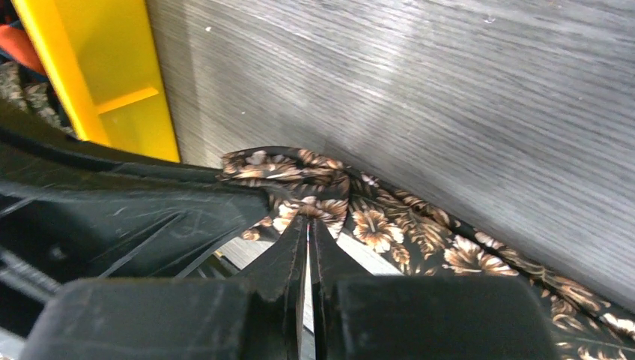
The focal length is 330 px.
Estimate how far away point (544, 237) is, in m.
0.110
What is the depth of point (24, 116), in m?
0.124
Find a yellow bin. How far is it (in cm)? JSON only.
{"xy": [91, 34], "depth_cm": 16.8}
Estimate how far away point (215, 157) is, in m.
0.230
